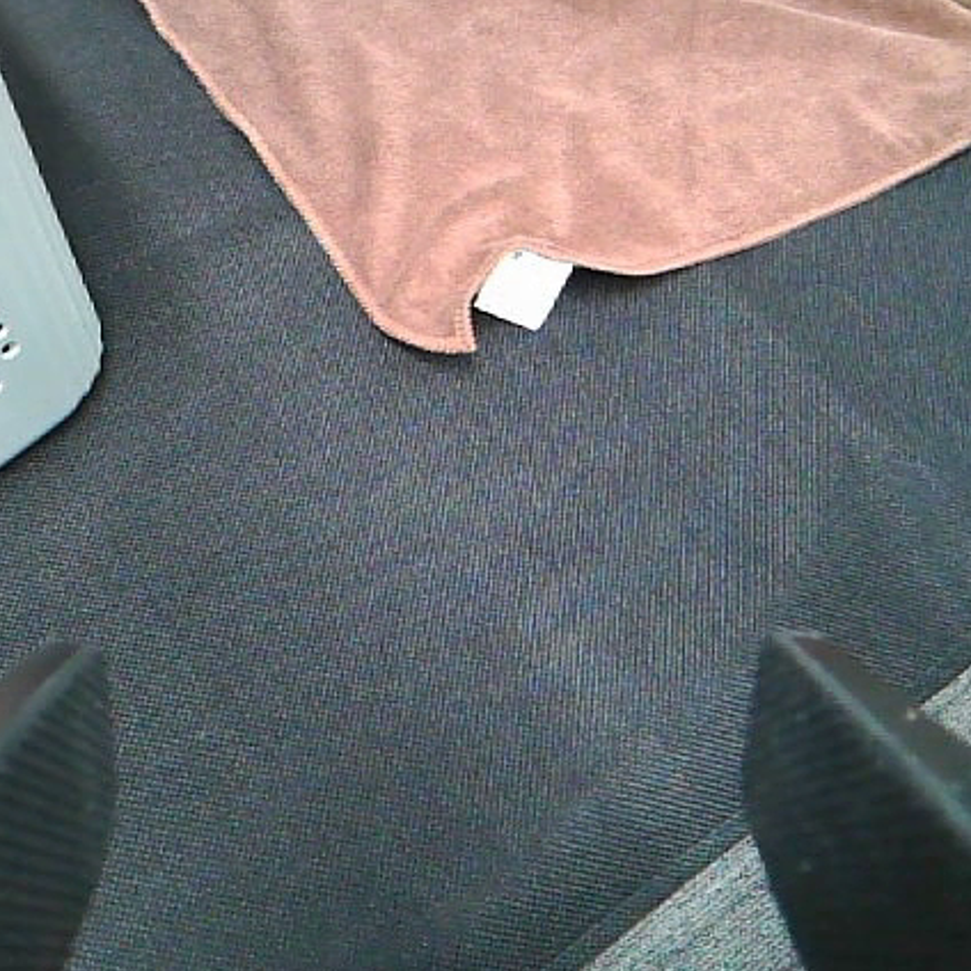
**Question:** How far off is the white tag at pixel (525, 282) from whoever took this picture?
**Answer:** About 16.7 inches.

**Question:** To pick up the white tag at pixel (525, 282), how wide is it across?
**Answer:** About 1.0 inches.

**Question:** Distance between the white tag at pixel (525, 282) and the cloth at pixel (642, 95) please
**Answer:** About 4.6 inches.

